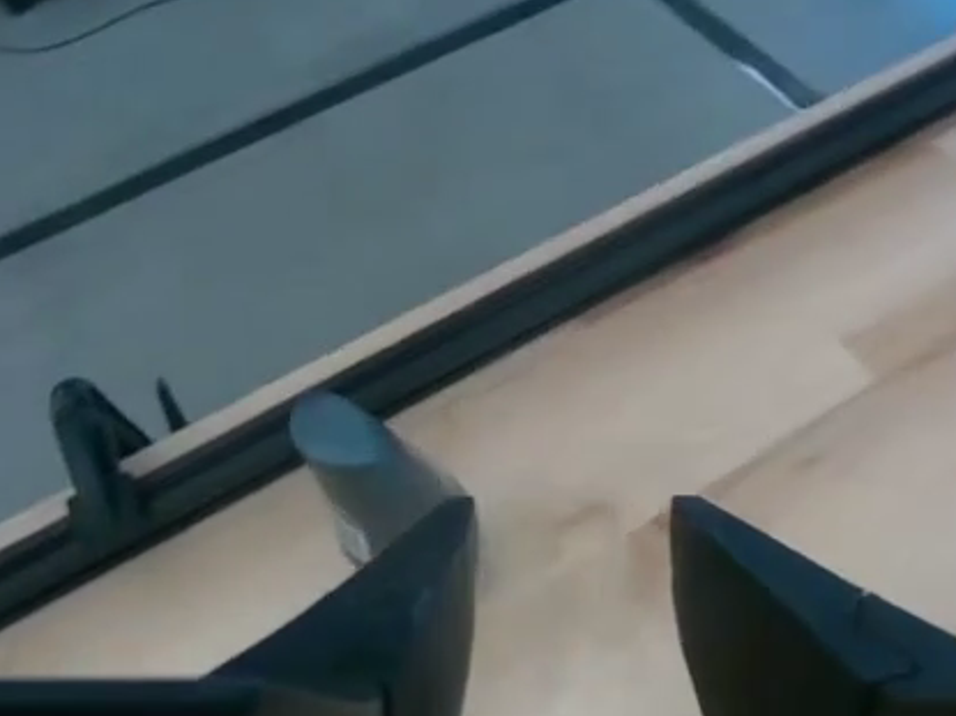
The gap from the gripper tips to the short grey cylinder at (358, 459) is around 9 cm.
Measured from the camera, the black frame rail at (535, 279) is 33 cm away.
